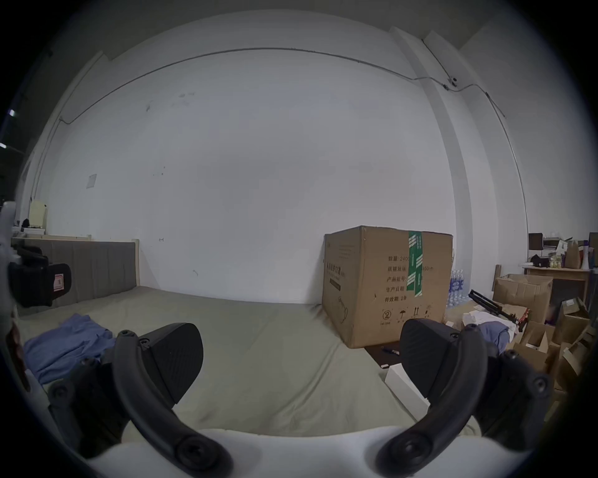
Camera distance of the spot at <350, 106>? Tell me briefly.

Depth: 1.29 meters.

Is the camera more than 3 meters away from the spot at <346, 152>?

no

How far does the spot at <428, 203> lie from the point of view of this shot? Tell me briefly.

Depth: 1.32 meters.

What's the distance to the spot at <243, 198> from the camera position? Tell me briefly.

About 1.19 meters.

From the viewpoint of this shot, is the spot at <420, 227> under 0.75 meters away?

no

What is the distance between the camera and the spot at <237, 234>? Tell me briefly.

Close to 1.18 meters.

